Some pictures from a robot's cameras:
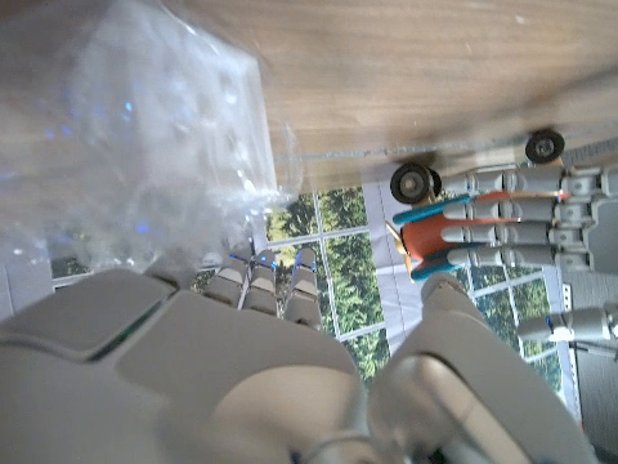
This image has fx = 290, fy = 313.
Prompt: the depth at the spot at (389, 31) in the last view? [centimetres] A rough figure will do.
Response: Somewhere near 12 centimetres.

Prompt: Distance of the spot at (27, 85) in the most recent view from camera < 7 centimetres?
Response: no

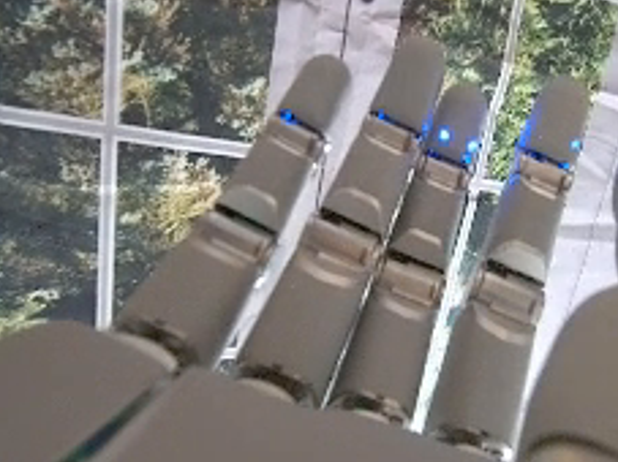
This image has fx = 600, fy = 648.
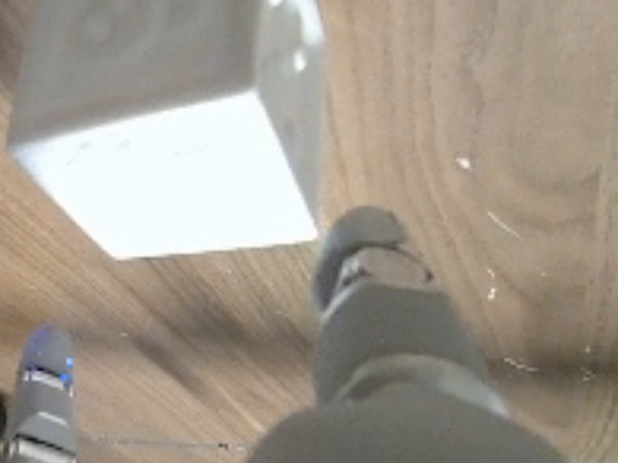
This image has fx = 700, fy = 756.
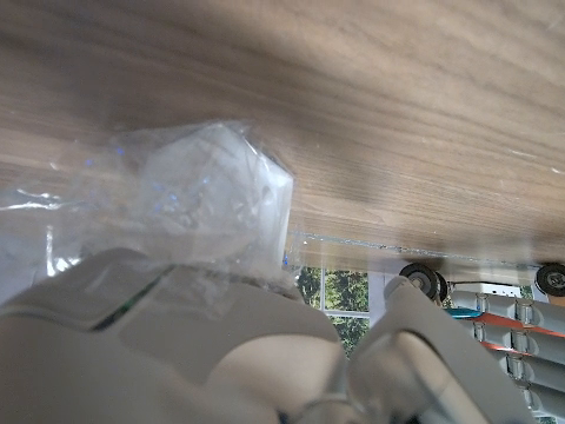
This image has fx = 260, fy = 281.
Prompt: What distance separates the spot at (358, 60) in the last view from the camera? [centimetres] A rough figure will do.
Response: Roughly 5 centimetres from the viewpoint.

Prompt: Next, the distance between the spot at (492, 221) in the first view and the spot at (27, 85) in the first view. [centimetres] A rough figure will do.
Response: Somewhere around 36 centimetres.

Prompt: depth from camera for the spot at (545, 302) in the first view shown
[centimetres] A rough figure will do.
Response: I'd estimate 81 centimetres.

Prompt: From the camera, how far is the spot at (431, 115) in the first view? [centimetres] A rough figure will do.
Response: The depth is 24 centimetres.

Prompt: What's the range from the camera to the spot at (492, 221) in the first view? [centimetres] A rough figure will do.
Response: That's 30 centimetres.

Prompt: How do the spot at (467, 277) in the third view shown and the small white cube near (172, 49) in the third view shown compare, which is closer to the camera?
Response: It looks like the small white cube near (172, 49) in the third view shown is nearer.

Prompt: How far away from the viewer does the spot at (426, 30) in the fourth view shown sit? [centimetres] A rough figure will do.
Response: It's roughly 5 centimetres from the lens.

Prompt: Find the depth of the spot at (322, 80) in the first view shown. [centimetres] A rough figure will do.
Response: Looks like 15 centimetres.

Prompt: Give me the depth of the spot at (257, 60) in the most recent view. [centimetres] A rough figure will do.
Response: Approximately 6 centimetres.

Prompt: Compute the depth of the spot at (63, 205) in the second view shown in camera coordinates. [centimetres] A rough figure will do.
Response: The depth is 56 centimetres.

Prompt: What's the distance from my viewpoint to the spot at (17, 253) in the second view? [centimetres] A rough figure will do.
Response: About 58 centimetres.

